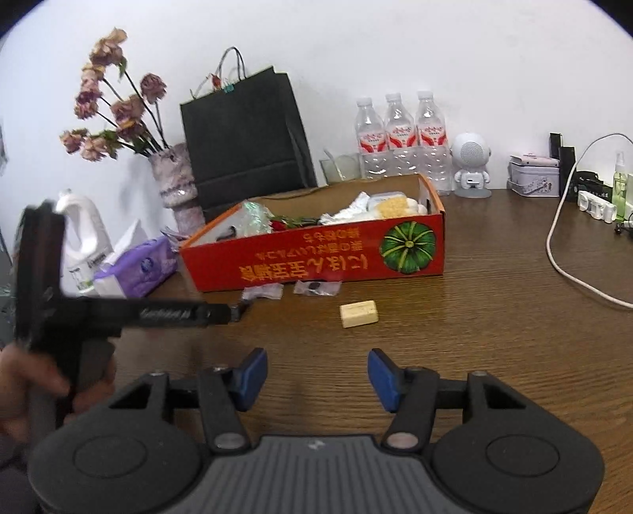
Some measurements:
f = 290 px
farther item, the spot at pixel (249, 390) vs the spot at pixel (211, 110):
The spot at pixel (211, 110).
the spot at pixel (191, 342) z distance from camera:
28.6 centimeters.
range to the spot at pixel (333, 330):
25.7 centimeters.
